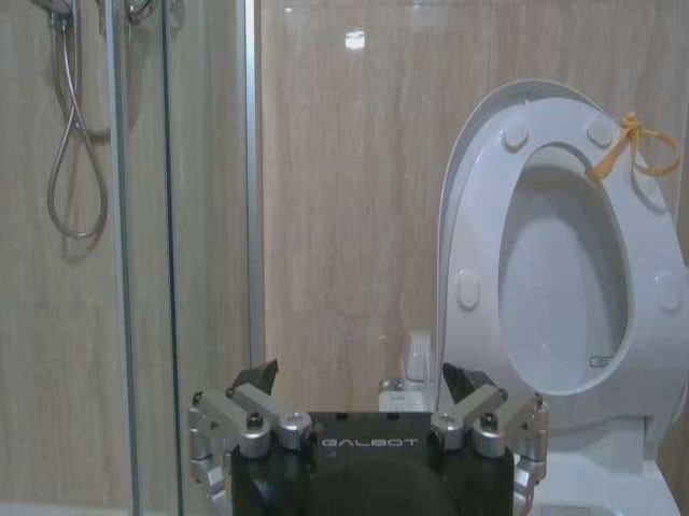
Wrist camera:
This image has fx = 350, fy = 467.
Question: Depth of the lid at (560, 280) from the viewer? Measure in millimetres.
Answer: 621 millimetres

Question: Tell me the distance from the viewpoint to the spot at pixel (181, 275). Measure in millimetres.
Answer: 551 millimetres

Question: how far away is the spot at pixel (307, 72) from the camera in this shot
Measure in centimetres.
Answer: 89.8 centimetres

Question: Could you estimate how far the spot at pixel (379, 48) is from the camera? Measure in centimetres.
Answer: 88.1 centimetres

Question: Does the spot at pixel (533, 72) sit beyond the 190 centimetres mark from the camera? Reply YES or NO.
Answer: NO

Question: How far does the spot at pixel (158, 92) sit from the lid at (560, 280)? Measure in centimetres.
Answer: 71.0 centimetres

